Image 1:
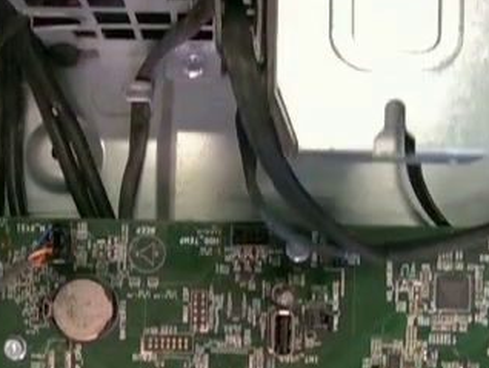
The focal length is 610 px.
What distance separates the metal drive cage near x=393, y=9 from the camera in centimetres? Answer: 13.0 centimetres
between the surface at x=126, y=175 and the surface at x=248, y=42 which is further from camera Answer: the surface at x=126, y=175
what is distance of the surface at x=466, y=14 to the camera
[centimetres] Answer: 13.0 centimetres
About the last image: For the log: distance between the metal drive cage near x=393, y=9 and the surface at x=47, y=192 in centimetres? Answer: 14.0 centimetres
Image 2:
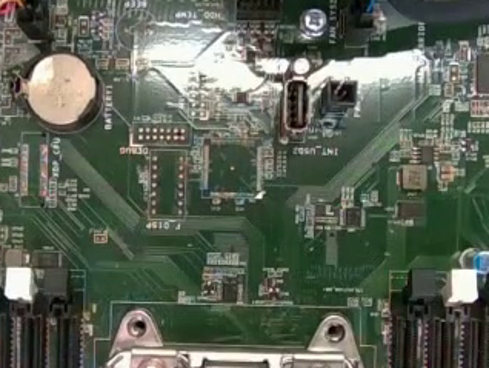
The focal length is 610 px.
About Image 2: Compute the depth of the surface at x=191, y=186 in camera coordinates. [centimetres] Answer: 17.5 centimetres
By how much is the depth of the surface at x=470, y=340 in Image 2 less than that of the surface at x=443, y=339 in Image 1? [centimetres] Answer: 3.5 centimetres
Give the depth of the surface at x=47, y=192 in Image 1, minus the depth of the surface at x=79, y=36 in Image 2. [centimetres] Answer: 4.0 centimetres
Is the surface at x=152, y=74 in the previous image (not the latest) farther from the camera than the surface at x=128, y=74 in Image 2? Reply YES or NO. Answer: YES
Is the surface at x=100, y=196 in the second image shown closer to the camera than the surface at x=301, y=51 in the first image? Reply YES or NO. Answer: NO
